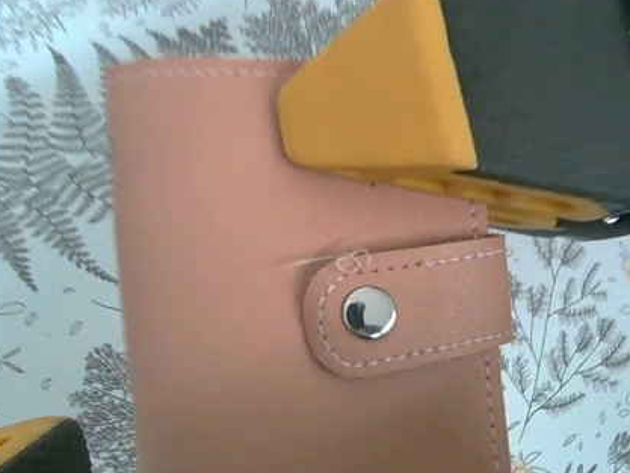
How far away does the metal stud at (x=369, y=313) sit from the point where this was shot (cm)? No need to be exact. Say it as you would aloud.

Eleven centimetres.

The point at (x=585, y=115) or the point at (x=494, y=259), which one's closer?

The point at (x=585, y=115).

How far away from the viewer does the point at (x=186, y=221) sit (cm)? No need to be exact. Say it as you would aloud.

Twelve centimetres.

Estimate how far from the lens the point at (x=231, y=410) is. Answer in cm. No need to be exact. Say it as you would aloud.

Eleven centimetres.

From the camera, how far is the point at (x=476, y=372) (cm)? No need to be exact. Say it as you would aloud.

Eleven centimetres.

does the point at (x=240, y=390) sit further than 20 centimetres away from the lens
Answer yes or no.

No.

